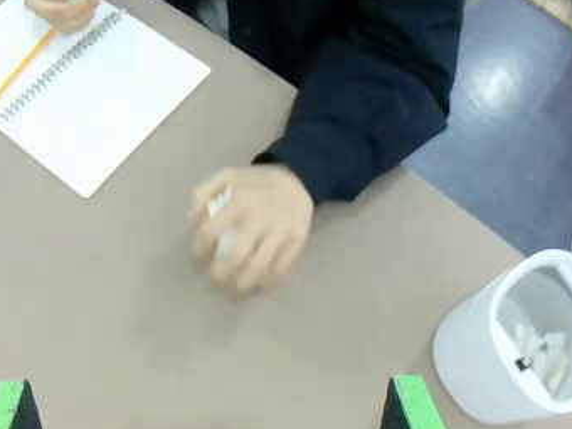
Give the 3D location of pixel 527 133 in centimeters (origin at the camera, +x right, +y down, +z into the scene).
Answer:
(76.5, -26.2, 183.6)

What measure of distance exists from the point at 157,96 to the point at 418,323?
372 mm

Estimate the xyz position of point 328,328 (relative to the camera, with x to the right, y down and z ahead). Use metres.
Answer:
(0.042, 0.112, 0.592)

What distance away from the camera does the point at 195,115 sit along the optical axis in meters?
0.663

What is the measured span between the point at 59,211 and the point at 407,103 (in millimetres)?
377

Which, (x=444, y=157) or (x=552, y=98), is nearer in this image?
(x=444, y=157)

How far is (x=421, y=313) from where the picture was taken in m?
0.611

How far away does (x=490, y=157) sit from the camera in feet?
5.831

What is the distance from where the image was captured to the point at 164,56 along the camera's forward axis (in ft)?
2.252

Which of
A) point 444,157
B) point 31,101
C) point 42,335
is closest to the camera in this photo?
point 42,335

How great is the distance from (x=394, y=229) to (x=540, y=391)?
243 mm

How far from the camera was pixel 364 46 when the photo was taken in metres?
0.656

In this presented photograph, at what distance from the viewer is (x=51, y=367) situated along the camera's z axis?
0.539 metres

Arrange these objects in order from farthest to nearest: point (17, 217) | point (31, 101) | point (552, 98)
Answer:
point (552, 98)
point (31, 101)
point (17, 217)

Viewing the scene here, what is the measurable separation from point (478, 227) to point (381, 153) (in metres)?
0.148

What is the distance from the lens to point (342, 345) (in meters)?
0.587

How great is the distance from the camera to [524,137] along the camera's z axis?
6.005ft

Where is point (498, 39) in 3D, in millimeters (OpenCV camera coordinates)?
(733, -607, 1973)

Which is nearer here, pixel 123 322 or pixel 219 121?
pixel 123 322

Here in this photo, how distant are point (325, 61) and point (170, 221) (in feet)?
0.803

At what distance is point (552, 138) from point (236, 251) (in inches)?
64.67

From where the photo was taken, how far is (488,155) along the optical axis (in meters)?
1.776

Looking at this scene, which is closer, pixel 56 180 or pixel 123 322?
pixel 123 322
